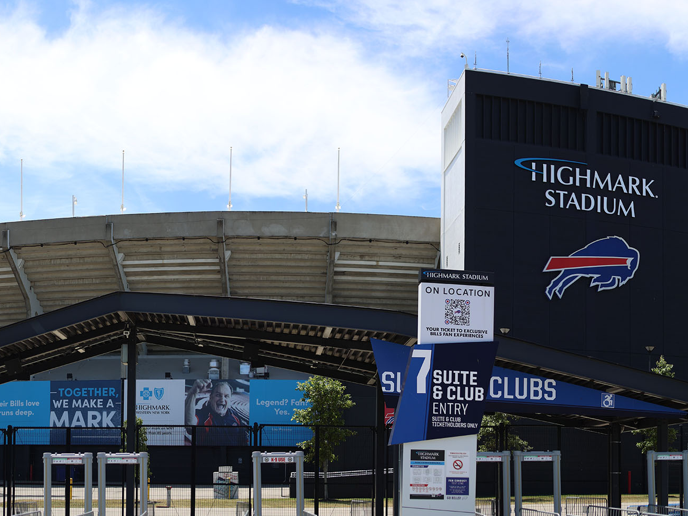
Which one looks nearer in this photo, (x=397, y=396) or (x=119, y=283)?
(x=397, y=396)

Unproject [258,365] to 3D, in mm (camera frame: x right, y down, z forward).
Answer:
(-1581, 1966, 22441)

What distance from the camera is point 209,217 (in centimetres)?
4832

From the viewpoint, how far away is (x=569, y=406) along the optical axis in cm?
2114

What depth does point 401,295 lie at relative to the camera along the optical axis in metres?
53.9

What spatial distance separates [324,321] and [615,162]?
30.5 meters

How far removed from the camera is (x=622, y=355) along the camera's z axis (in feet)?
153

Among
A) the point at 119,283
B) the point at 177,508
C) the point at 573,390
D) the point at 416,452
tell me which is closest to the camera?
the point at 416,452

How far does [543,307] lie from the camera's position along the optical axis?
4512cm

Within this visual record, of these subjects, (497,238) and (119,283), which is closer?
(497,238)

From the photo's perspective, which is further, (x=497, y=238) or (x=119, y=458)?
(x=497, y=238)

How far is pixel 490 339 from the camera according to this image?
16957 millimetres

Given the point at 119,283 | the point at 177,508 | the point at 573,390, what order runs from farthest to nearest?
the point at 119,283 → the point at 177,508 → the point at 573,390

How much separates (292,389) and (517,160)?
13292mm

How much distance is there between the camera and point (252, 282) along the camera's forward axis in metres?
53.1

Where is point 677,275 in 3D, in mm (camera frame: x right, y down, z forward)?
(12763, 670, 47992)

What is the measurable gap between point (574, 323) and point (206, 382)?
1552 centimetres

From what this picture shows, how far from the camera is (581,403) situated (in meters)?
21.2

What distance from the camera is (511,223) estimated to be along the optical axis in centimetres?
4456

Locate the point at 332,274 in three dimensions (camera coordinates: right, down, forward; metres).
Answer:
(-0.51, 0.70, 51.97)

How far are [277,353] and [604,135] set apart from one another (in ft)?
87.9

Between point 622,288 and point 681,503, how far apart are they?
22.6m

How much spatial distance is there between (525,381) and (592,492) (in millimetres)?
27729
